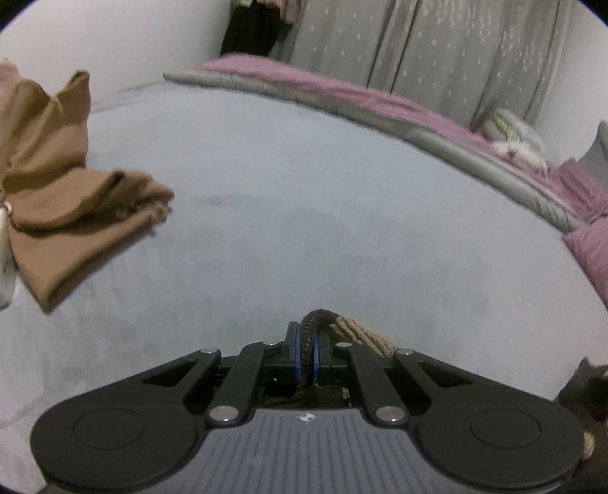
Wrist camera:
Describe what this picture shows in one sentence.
A black and grey gripper is in front of a broad pale grey surface that looks like a bed, with a folded brown cloth on the left, pink fabric and cushions along the far and right sides, and grey curtains behind.
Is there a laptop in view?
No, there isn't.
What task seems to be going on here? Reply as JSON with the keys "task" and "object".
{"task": "handling or tidying fabric items on a bed", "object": "dark item with a tan cord at the gripper"}
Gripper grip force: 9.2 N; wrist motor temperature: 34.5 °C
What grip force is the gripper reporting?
9.2 N
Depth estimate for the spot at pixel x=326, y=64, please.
1.834 metres
